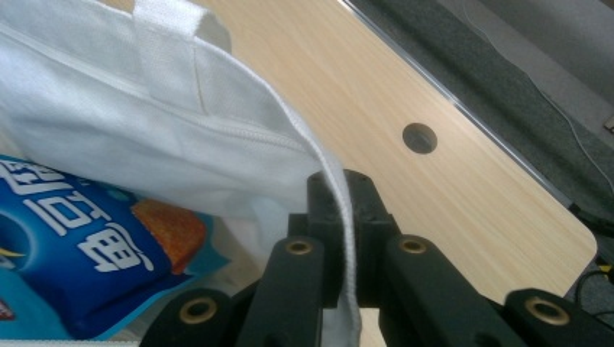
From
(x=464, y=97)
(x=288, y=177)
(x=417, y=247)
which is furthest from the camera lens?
(x=464, y=97)

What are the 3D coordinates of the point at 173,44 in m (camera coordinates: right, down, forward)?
(-0.054, -0.053, 0.126)

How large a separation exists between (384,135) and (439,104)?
0.102 meters

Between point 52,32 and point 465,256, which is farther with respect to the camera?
point 465,256

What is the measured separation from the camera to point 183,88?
5.72 inches

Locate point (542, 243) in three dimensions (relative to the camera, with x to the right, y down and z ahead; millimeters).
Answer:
(288, 85, 380)

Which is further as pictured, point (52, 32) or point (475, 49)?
point (475, 49)

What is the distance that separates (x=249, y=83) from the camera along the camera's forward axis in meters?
0.121

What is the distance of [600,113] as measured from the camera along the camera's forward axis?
123.1cm

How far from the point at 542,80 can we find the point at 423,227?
131.0cm

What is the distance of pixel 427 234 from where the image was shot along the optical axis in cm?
37.5

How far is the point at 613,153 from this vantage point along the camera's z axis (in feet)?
3.823

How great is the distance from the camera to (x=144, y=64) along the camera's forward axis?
14.3 centimetres

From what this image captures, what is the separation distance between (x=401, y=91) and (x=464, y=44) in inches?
44.05

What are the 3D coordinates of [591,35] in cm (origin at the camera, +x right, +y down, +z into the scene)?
(127.2, -62.0, 139.3)

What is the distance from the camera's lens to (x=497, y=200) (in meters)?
0.398

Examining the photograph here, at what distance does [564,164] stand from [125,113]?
1.429 m

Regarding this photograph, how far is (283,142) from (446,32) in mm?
1491

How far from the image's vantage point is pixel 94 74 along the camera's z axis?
0.553 feet

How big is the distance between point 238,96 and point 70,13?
91mm

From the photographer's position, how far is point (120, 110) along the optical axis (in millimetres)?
173

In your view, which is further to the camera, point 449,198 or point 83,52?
point 449,198

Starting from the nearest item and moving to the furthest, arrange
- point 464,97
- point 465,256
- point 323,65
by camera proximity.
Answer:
point 465,256 < point 323,65 < point 464,97
